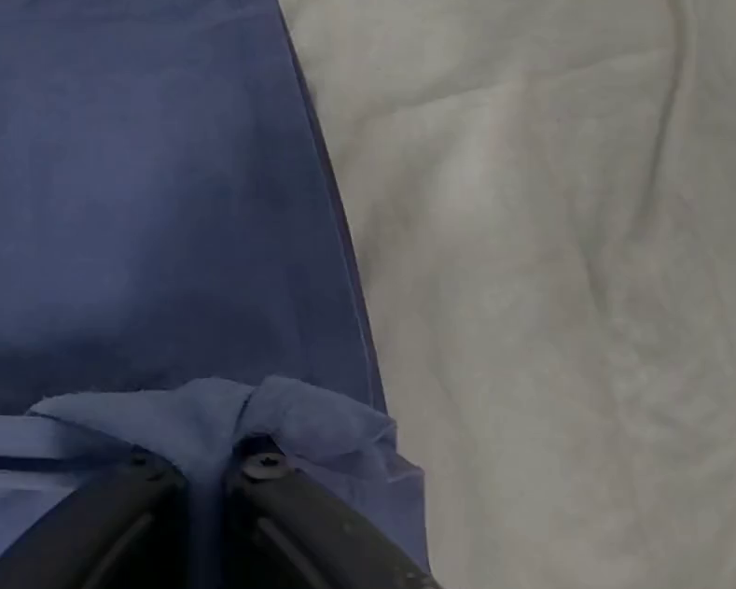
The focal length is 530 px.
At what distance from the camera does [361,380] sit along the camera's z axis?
0.17 meters

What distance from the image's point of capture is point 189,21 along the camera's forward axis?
0.19m

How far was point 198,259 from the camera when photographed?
6.74 inches

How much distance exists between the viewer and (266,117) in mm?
190

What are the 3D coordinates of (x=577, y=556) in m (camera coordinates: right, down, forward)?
(0.080, 0.095, 0.174)

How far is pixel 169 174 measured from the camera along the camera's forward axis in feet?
0.57

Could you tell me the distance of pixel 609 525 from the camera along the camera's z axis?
179mm

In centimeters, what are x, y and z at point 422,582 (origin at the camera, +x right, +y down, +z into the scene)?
(0.9, 4.0, 6.8)

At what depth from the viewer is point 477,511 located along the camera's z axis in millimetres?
172

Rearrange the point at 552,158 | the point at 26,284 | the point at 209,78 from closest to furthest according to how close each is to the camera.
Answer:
the point at 26,284, the point at 209,78, the point at 552,158

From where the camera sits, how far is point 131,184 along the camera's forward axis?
0.562 ft

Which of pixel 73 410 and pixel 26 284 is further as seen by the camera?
pixel 26 284

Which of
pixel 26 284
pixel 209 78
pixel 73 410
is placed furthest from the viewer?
pixel 209 78

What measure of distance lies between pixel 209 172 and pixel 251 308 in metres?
0.05

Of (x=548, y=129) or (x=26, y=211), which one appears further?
(x=548, y=129)

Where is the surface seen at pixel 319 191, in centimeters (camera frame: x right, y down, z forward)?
(-1.7, -3.6, 18.6)

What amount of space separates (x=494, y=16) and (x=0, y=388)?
25.9 cm

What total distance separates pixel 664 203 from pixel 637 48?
86 millimetres

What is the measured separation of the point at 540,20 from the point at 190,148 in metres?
0.18

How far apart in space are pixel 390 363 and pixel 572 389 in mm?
70

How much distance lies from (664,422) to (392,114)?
6.47 inches

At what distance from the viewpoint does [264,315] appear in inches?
6.74

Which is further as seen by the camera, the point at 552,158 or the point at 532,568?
the point at 552,158
